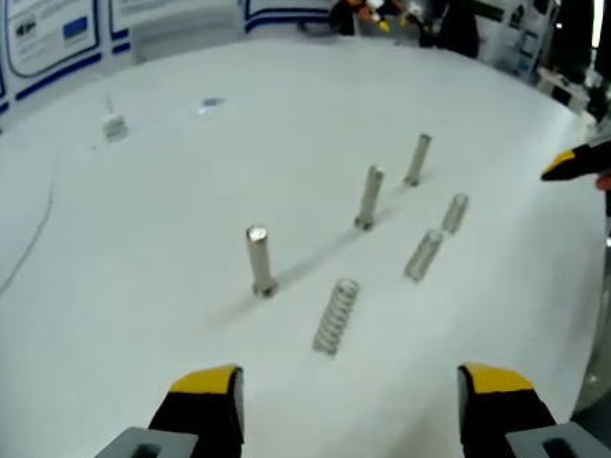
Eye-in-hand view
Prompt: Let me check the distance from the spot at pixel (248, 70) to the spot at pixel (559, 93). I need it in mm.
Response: 5964

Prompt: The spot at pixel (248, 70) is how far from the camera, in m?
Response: 0.586

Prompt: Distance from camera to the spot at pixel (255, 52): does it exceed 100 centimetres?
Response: no

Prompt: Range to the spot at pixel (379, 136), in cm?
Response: 37.0

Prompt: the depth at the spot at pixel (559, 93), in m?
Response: 3.383

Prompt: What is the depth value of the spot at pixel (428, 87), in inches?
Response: 23.6

